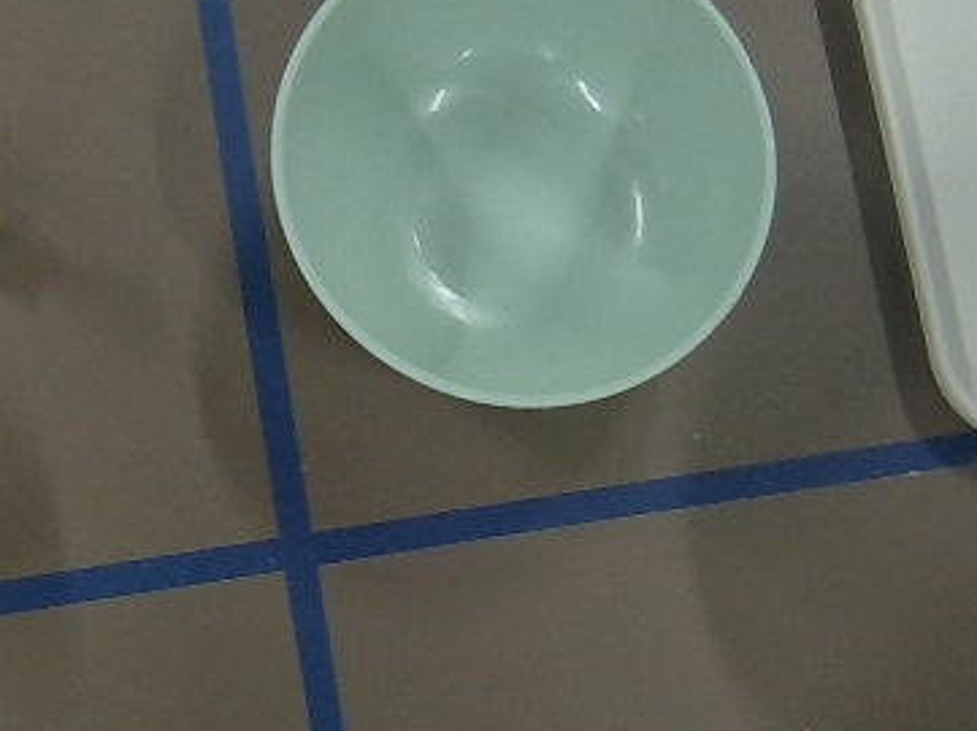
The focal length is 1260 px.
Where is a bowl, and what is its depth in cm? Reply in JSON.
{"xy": [529, 169], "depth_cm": 37.7}
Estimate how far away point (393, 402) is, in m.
0.385
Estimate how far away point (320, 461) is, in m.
0.383
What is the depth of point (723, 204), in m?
0.345
